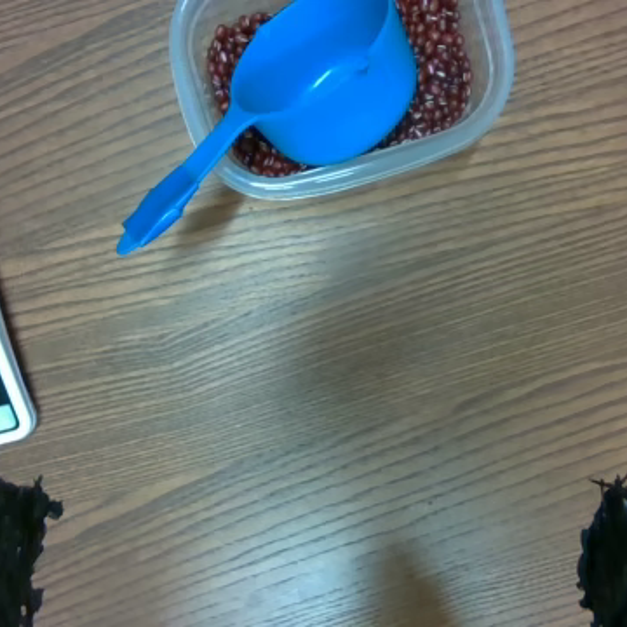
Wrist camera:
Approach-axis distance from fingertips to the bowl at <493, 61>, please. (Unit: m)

0.226 m

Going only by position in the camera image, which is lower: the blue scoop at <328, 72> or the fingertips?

the fingertips

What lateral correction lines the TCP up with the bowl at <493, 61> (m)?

right by 0.082 m

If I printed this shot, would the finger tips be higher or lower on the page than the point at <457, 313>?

lower

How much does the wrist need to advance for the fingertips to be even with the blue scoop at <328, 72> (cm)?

18.9 cm

